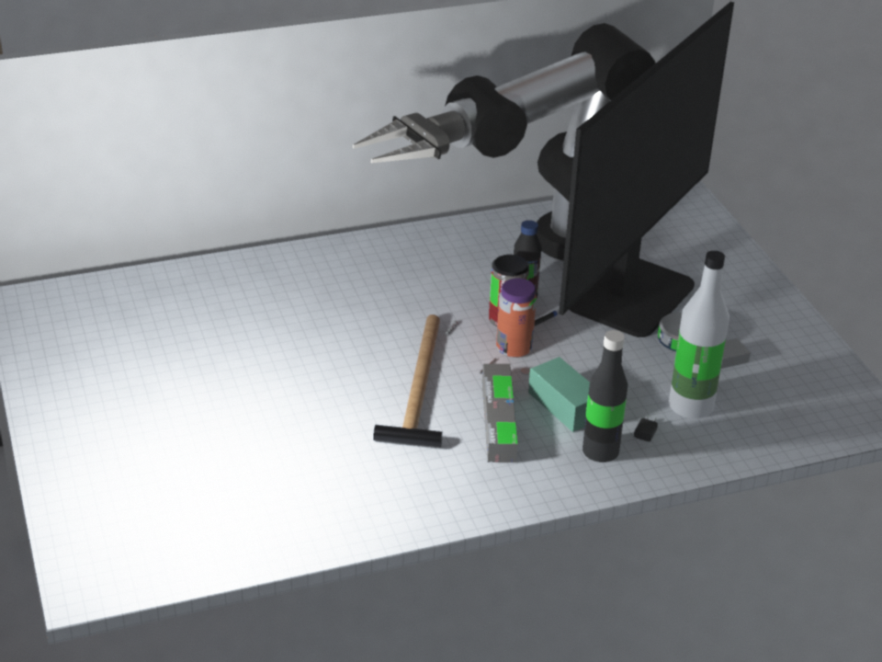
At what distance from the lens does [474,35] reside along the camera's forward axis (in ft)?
9.714

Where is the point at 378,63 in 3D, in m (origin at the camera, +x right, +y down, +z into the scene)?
(-0.117, -0.495, 2.929)

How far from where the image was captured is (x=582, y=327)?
282.8cm

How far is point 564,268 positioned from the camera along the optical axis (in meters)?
2.586

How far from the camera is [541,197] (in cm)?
323.5

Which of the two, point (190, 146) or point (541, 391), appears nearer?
point (541, 391)

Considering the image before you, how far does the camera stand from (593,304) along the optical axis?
2869 mm

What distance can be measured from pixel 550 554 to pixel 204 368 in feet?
3.228

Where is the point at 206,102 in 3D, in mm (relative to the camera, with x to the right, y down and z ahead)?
(-425, -413, 2859)

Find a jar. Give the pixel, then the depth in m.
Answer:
[516, 317], 2.693 m

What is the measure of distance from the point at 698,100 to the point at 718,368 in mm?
537

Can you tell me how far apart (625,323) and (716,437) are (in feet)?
1.057

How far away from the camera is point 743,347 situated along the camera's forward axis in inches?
108.65

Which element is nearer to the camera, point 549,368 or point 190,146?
point 549,368

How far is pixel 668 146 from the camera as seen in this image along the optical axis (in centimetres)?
278.8

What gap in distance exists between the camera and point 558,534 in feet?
11.088

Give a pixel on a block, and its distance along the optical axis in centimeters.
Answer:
(560, 392), 259.2 centimeters

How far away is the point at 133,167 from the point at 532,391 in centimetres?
85.1

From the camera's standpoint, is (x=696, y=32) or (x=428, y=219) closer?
(x=696, y=32)
